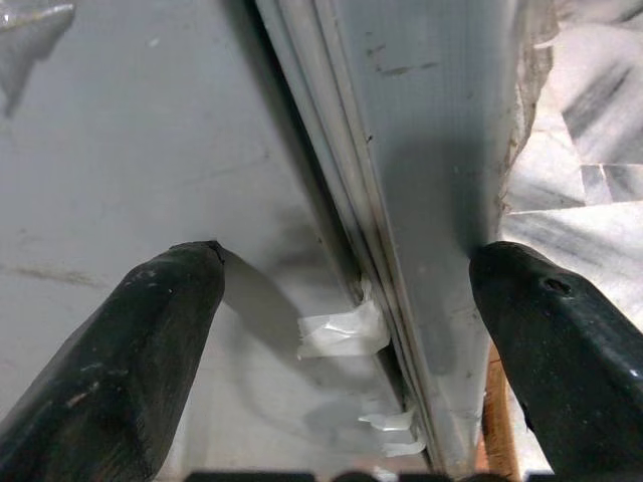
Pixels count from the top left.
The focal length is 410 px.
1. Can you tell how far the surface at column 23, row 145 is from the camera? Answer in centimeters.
8.3
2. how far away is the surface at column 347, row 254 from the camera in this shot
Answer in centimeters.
10.1
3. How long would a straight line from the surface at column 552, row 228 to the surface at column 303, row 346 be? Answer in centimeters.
91.1
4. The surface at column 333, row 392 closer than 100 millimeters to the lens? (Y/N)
N
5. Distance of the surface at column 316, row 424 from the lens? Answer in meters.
0.193
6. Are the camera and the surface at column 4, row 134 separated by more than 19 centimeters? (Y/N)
N
